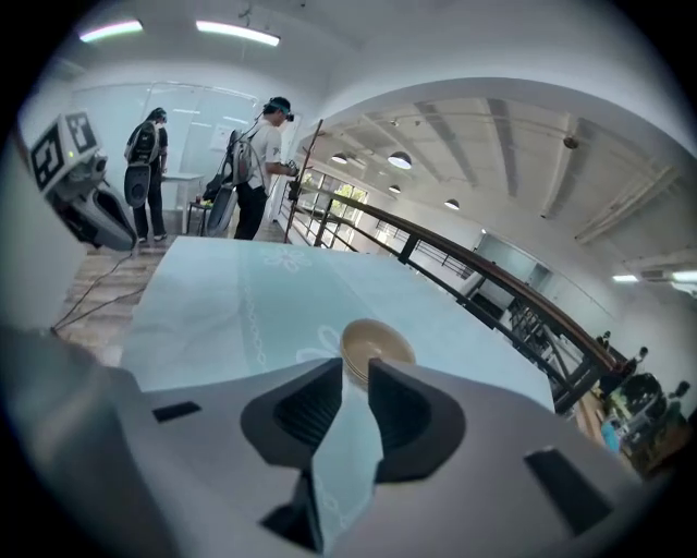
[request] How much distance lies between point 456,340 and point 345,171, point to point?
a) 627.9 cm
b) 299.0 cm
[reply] a)
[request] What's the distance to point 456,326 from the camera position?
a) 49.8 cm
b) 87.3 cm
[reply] a)
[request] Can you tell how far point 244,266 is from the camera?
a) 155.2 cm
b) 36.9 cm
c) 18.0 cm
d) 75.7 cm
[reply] b)
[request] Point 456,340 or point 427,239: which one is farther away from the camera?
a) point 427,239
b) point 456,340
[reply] a)
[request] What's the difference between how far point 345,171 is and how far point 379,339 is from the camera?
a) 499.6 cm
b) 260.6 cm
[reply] a)
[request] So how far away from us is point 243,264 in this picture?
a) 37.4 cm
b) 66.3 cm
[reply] a)
